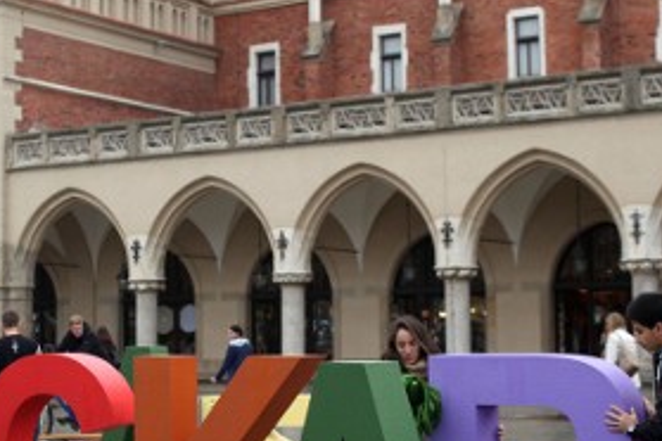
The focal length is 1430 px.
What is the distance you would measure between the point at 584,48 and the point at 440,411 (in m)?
23.3

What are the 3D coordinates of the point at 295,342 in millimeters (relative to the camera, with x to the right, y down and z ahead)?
(-680, 2322, 27076)

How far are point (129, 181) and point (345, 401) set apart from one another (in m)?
22.6

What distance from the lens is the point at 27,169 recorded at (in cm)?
2929

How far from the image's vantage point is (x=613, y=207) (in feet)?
78.5

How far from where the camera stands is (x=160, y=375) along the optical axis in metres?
7.63

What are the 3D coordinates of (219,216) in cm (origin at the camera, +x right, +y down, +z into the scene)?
(-246, -8, 3136)

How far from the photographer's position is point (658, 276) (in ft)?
79.1

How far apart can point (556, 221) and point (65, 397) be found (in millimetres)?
21933

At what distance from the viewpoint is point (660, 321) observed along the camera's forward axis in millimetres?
6669

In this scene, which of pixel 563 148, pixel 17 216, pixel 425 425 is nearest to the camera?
pixel 425 425

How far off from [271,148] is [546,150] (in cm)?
548

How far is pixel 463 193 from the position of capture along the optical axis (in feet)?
82.6

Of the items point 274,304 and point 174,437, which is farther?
point 274,304

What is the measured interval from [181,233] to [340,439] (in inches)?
1030

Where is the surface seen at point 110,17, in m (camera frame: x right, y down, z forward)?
(-4.90, -4.50, 31.43)

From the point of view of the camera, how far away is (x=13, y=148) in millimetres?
29431

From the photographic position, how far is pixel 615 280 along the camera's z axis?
28.8m

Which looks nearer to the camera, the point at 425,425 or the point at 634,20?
the point at 425,425

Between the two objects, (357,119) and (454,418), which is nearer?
(454,418)

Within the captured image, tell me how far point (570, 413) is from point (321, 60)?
2660cm

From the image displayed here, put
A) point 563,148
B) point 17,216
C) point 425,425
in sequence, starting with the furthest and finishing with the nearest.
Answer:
point 17,216 → point 563,148 → point 425,425

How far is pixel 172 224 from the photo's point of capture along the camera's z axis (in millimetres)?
28359
